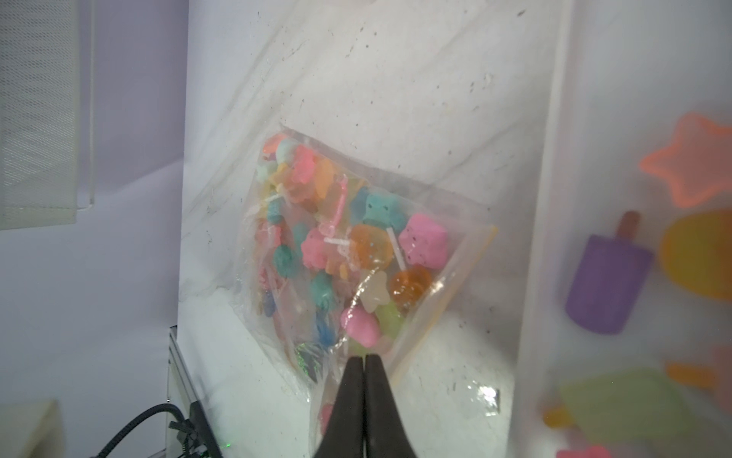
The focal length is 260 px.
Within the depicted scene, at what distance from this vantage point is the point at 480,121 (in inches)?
4.21

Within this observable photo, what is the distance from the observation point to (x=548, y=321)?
8.8cm

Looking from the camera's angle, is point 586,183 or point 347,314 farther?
point 347,314

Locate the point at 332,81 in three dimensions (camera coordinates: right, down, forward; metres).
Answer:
(-0.019, -0.089, 0.173)

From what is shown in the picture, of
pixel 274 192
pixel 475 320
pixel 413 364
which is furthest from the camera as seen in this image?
pixel 274 192

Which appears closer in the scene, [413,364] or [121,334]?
[413,364]

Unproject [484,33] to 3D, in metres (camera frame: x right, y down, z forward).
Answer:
(0.051, -0.073, 0.106)

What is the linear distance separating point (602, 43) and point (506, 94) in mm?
28

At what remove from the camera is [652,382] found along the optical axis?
0.234ft

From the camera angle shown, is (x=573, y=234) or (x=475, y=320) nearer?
(x=573, y=234)

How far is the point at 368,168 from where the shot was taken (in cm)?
15.0

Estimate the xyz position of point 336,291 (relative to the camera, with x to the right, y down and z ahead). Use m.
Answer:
(-0.014, 0.037, 0.150)

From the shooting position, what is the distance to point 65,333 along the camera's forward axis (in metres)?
0.435

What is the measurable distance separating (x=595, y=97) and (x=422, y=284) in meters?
0.087

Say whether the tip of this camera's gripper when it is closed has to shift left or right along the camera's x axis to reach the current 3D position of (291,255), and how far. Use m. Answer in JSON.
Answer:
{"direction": "left", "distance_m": 0.050}

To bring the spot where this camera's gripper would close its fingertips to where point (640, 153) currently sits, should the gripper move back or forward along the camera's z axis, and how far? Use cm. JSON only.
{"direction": "back", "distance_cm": 2.2}

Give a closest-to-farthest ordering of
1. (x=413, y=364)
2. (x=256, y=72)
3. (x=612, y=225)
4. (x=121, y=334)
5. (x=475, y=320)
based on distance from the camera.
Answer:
(x=612, y=225) < (x=475, y=320) < (x=413, y=364) < (x=256, y=72) < (x=121, y=334)

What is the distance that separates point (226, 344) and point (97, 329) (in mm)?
345

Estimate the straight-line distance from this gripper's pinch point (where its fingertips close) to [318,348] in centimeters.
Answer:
8.2

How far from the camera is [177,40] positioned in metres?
0.465

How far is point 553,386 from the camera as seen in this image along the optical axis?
87 mm

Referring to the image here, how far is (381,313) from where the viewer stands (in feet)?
0.431

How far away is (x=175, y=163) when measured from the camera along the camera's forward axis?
49.7cm

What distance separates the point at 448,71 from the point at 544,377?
120mm

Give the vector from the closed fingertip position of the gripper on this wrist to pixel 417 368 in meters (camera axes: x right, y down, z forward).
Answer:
(0.028, 0.017, 0.033)

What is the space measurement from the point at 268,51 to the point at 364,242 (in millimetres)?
207

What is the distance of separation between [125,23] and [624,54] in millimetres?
628
